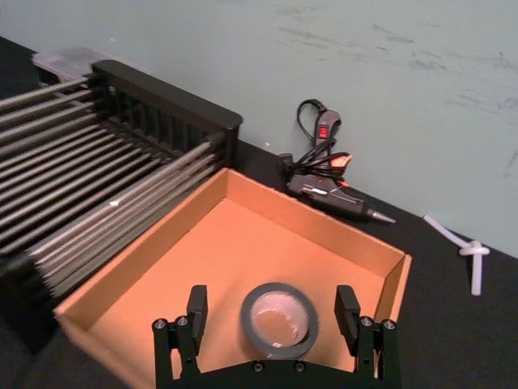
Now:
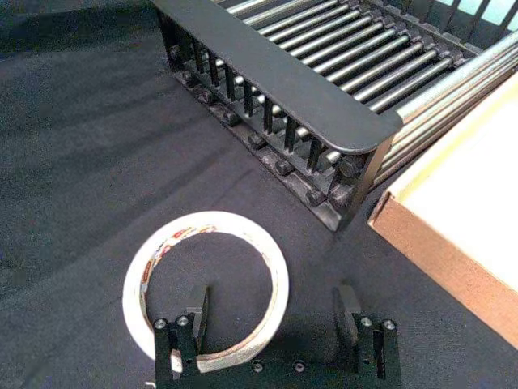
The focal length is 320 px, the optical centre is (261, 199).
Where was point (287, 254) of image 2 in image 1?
out of view
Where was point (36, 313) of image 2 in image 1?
out of view
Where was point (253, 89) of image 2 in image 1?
out of view
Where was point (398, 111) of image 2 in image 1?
[34, 249]
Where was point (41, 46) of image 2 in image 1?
out of view
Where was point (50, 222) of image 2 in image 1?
out of view
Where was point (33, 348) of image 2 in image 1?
out of view
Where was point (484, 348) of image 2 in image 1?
out of view
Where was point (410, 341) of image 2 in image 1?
out of view
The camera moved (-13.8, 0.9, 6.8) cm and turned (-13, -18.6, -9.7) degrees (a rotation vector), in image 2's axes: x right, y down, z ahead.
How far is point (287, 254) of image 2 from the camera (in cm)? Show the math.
In image 1: out of view, so can't triangulate
Depth: about 20.2 cm
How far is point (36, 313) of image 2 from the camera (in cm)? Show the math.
In image 1: out of view, so can't triangulate
Depth: about 18.2 cm
